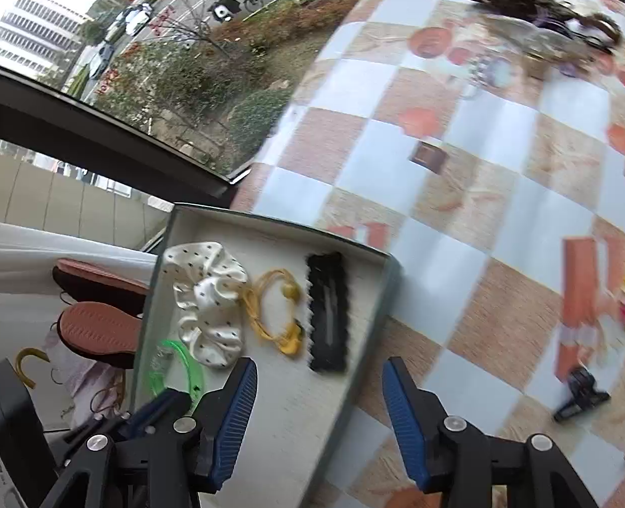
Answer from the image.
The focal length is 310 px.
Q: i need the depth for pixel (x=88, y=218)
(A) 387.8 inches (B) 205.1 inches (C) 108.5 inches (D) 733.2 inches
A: (C) 108.5 inches
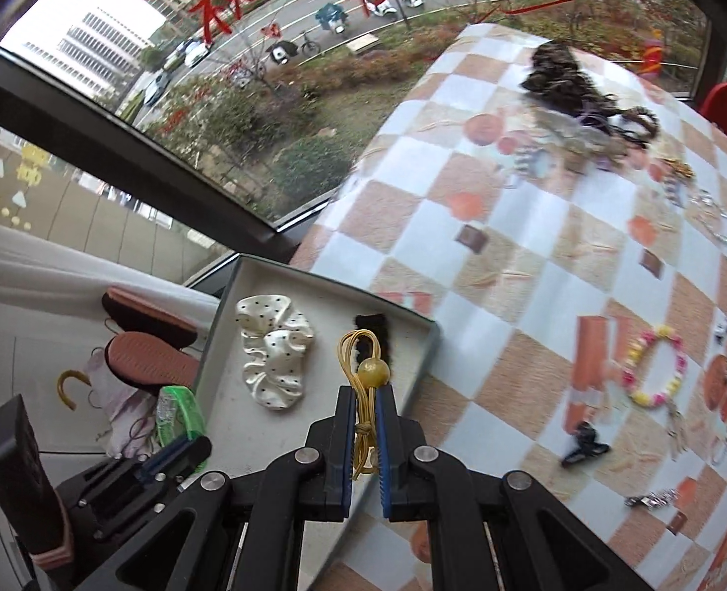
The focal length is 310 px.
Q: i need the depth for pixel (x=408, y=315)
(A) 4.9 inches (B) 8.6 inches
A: (B) 8.6 inches
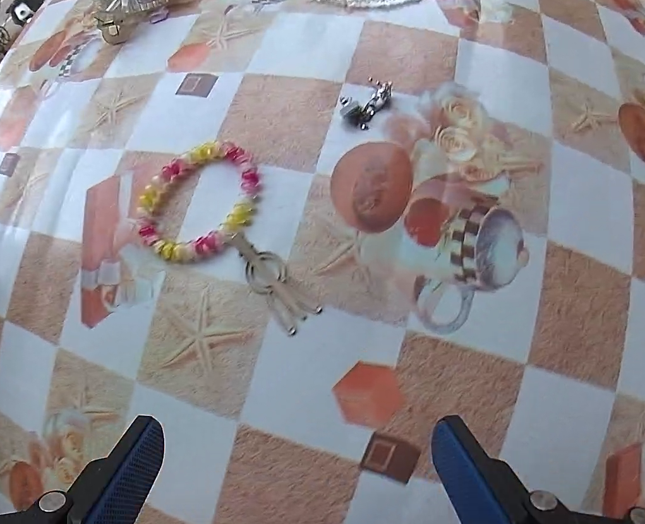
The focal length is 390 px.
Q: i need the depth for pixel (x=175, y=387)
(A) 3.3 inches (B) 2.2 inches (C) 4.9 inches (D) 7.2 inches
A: (D) 7.2 inches
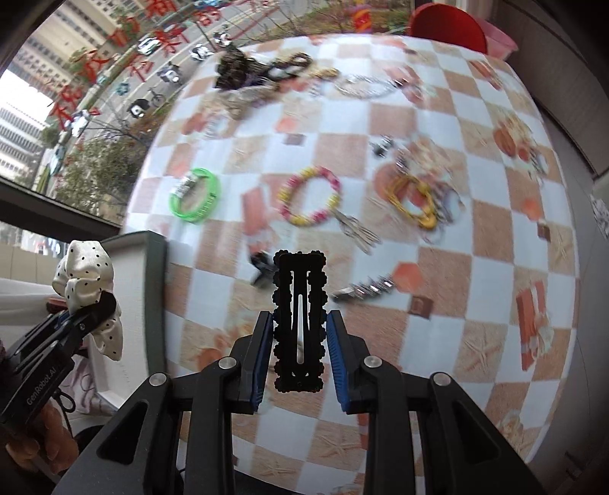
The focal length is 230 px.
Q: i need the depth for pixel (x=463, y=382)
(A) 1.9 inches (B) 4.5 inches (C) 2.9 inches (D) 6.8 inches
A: (D) 6.8 inches
